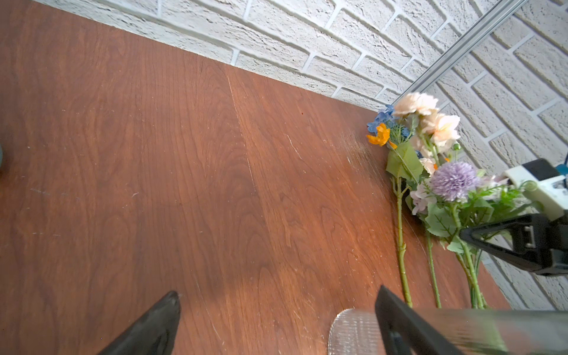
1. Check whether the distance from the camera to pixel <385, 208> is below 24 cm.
no
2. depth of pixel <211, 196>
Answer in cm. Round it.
24 cm
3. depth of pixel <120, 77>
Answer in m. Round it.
0.27 m
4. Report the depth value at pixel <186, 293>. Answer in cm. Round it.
19 cm
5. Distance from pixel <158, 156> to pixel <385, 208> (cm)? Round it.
41 cm
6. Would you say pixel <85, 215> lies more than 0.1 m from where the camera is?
yes
